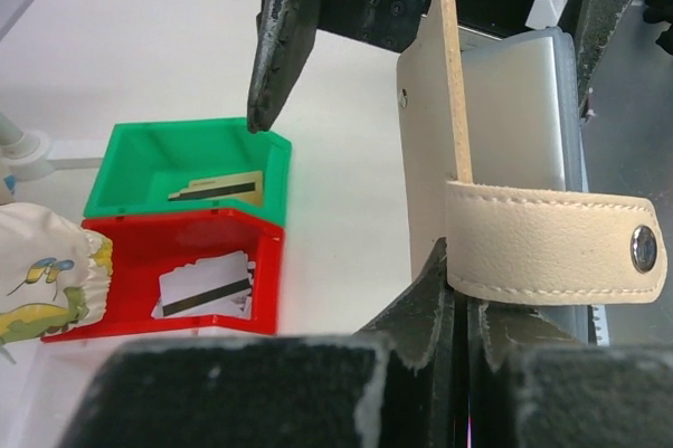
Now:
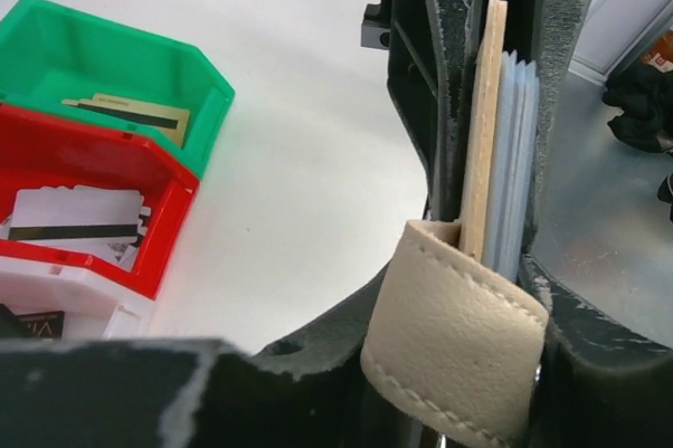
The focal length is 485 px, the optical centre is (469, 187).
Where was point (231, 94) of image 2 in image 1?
[288, 145]
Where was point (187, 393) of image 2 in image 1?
on the gripper
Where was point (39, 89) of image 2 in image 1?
[151, 192]
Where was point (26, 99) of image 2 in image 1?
[138, 207]
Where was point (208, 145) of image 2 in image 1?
[282, 196]
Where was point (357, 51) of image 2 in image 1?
[387, 64]
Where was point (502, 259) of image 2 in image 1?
moved
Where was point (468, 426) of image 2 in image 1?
moved
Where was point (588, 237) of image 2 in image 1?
[661, 167]
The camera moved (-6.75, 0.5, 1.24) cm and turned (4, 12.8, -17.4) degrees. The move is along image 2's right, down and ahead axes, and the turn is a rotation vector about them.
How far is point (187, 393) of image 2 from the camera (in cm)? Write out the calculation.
Same point in image 1: it moves with the camera, so can't triangulate
Depth: about 3.2 cm
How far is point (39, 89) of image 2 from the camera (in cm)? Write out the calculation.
Same point in image 1: (151, 192)
Lens distortion: small
Without the rotation = (151, 192) rotated by (-4, -12.8, 17.4) degrees = (-19, 97)
Shift in x = -19 - 39 = -58 px
Pixels from centre = -19 - 469 = -488 px
Depth = (focal length * move right - pixels from centre * move ahead) / shift = (485 * (-6.75) - (-488) * 1.24) / (-58) = (-3273.75 - (-605.12)) / (-58) = -2668.63 / (-58) = 46.0 cm
